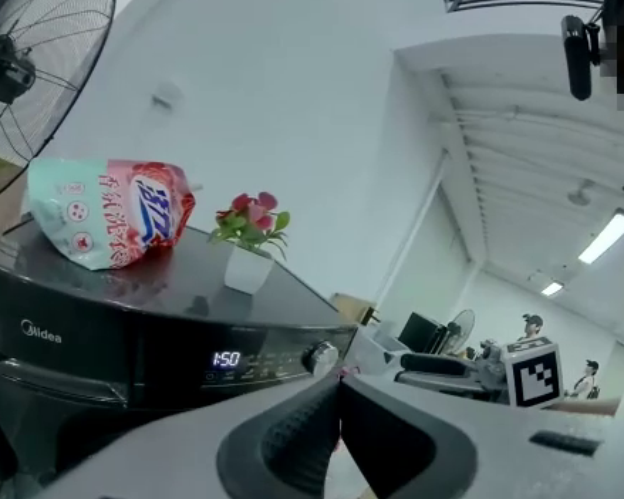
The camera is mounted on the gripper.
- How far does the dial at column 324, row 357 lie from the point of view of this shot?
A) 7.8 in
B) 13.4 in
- B
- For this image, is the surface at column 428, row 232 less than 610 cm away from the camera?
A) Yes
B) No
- A
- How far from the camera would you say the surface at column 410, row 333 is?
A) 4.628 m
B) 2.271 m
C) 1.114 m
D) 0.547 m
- B
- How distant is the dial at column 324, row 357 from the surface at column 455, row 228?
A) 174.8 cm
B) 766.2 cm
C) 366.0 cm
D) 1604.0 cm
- C
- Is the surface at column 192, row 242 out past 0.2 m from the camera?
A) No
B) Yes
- B
